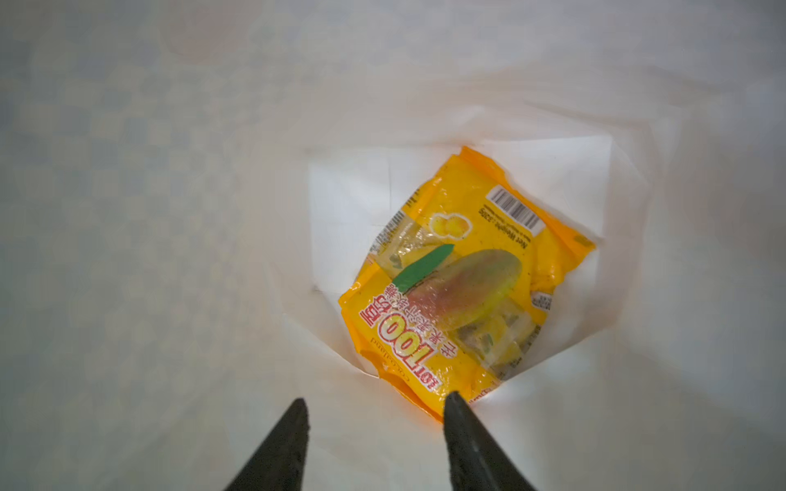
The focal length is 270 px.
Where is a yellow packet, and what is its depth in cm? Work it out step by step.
Position in the image: (446, 304)
Edge pixels: (384, 379), (529, 202)
Apparent span = √((529 - 384)² + (379 - 202)²) = 229 px
Physical span ≈ 17.9 cm
Distance = focal length · physical span / apparent span = 270 · 17.9 / 229 = 21.1 cm
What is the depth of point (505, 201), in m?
0.215
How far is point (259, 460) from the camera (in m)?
0.065
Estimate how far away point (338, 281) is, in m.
0.308
